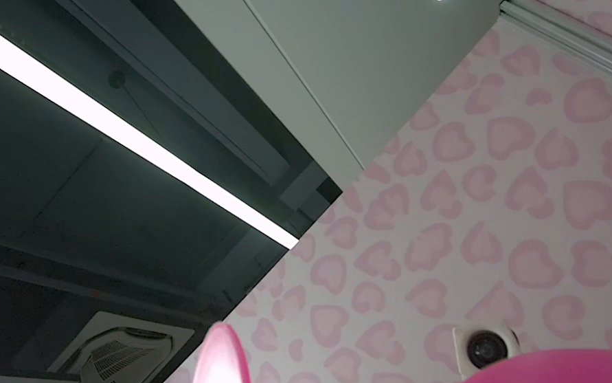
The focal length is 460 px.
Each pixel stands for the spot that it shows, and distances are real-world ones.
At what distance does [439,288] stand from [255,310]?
340 millimetres

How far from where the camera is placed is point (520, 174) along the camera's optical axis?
0.789 meters

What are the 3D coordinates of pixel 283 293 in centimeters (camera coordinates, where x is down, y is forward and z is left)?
(18.4, 87.9, 4.9)

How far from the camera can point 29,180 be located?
244.1 cm

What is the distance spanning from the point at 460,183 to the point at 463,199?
0.027 m

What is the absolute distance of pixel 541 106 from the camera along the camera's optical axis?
810 mm

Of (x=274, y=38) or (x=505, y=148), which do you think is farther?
(x=274, y=38)

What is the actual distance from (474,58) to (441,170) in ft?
0.673

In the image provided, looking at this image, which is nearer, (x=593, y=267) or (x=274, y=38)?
(x=593, y=267)

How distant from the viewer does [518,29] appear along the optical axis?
34.05 inches

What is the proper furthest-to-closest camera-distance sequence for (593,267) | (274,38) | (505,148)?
(274,38), (505,148), (593,267)

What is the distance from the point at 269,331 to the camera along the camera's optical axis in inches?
33.97

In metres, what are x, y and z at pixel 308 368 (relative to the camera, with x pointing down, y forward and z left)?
(0.293, 0.813, 0.001)

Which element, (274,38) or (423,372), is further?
(274,38)

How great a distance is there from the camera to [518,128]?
81.4 cm

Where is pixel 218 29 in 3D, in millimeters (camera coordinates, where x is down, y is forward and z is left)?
(-616, 1872, 370)

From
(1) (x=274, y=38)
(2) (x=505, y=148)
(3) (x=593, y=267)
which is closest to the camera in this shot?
(3) (x=593, y=267)

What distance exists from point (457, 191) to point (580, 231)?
0.179 m

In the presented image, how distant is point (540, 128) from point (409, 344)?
386mm

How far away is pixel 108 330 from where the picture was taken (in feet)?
8.378

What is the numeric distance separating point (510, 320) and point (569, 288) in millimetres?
91

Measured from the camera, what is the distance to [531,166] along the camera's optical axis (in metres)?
0.787

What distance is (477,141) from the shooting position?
32.81 inches
